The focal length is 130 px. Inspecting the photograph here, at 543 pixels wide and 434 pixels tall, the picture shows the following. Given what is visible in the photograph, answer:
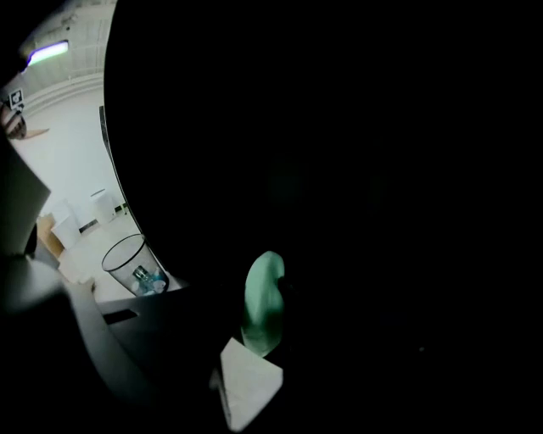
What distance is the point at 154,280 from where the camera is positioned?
1.542ft
